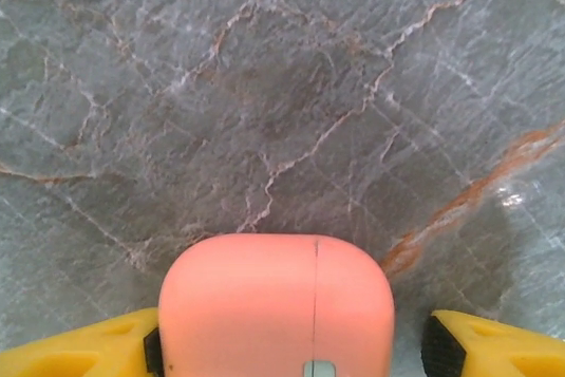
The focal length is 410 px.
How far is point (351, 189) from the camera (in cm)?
8.3
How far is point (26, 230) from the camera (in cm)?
9.0
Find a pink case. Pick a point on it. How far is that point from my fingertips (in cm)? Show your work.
Where the fingertips would meet: at (302, 327), depth ≈ 9.3 cm
Pink case: at (256, 306), depth ≈ 7.2 cm
Forward = object depth − fingertip depth = 7.2 − 9.3 = -2.1 cm
Right of the fingertips ≈ -0.8 cm
Down from the fingertips ≈ -1.2 cm
Total distance = √(forward² + right² + down²) = √((-2.1)² + (-0.8)² + (-1.2)²) = 2.5 cm
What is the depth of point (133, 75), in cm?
7.9
